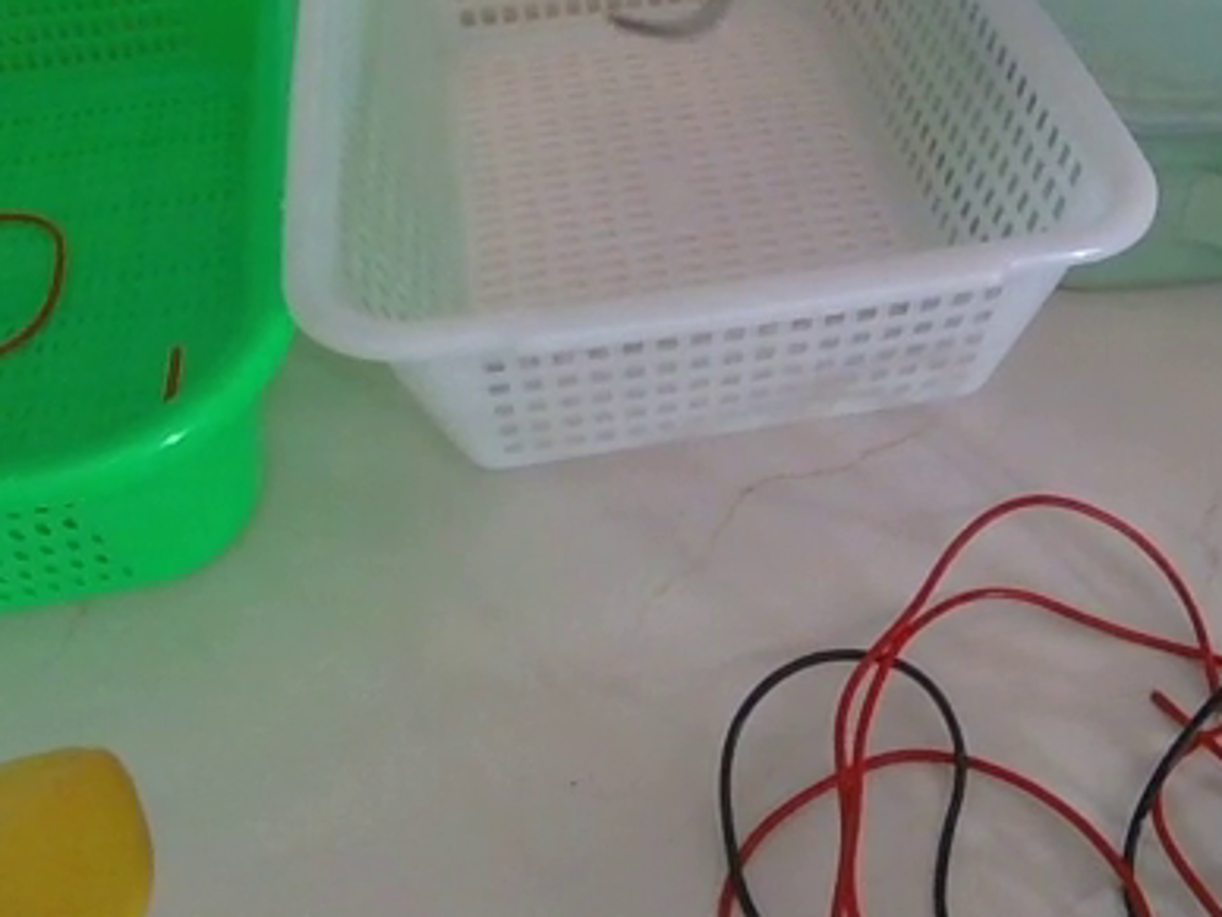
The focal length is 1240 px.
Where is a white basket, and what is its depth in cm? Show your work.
Location: (678, 386)
Edge pixels: (290, 175), (1071, 49)
Apparent size = √((1071 - 290)² + (175 - 49)²) = 791 px
Real size ≈ 26.7 cm
Distance = focal length · real size / apparent size = 1240 · 26.7 / 791 = 41.9 cm
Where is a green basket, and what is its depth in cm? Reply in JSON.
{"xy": [48, 512], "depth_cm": 34.2}
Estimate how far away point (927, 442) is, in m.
0.446
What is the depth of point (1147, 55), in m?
0.463
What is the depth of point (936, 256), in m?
0.357
